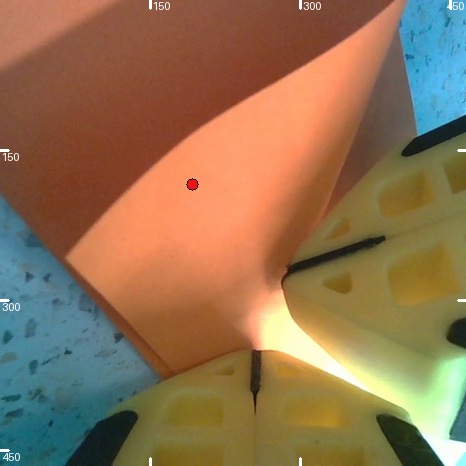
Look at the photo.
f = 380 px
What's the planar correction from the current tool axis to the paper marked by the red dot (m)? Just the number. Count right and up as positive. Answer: [-0.012, 0.049]
